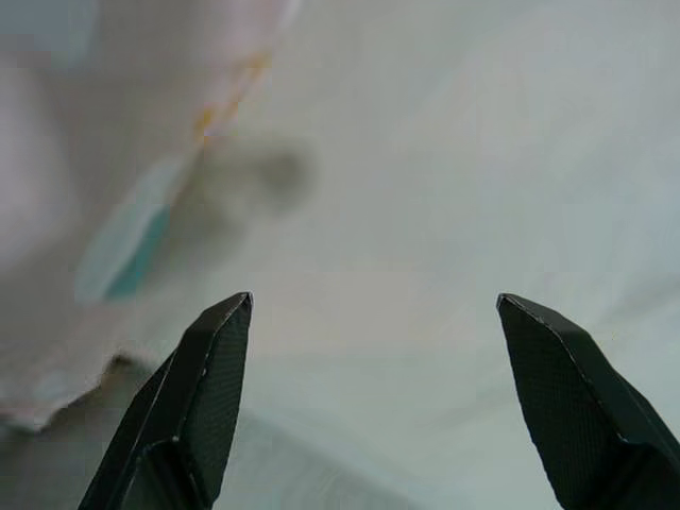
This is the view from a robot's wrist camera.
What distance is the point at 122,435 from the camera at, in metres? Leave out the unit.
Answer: 0.065
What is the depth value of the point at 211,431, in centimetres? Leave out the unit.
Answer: 7.9
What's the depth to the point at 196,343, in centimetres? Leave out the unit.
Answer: 8.0
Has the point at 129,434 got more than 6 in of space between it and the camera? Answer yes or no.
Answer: No.
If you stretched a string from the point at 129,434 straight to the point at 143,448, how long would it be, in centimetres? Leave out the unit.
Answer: 0.4
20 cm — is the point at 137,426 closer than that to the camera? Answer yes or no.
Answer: Yes.
